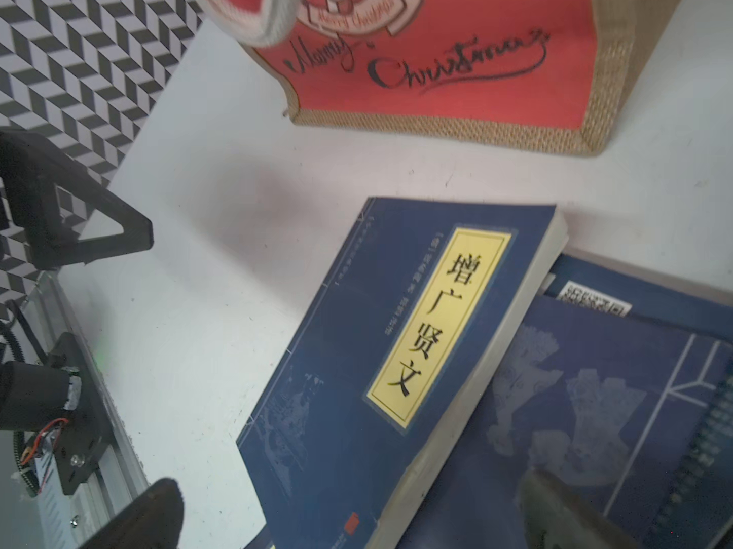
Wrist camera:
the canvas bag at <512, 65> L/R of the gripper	Right.
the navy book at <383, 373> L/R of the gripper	Right.
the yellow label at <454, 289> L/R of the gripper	Right.
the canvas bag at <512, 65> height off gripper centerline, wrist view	Up: 11 cm.
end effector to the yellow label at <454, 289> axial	8 cm.
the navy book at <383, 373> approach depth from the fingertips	7 cm.
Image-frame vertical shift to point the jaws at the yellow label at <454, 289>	Up.
